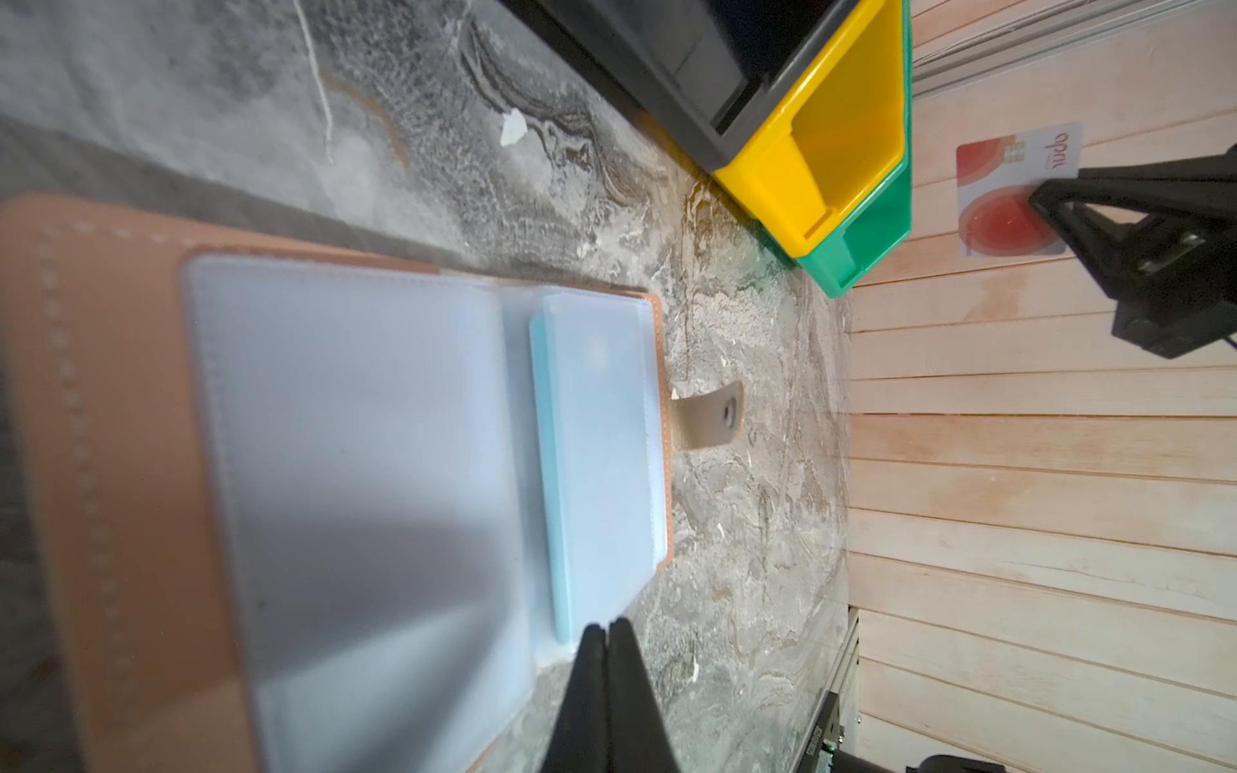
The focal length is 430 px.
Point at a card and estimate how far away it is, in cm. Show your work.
Pixel: (1007, 165)
Opposite edges: (1018, 133), (1022, 254)
Size in the image = √((1022 - 1018)² + (254 - 133)²) = 121 px
Actual size ≈ 7.2 cm
Depth = focal length × actual size / size in the image = 430 × 7.2 / 121 = 25.6 cm
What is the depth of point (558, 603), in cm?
12.0
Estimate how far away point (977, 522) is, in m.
0.59
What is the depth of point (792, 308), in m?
0.36
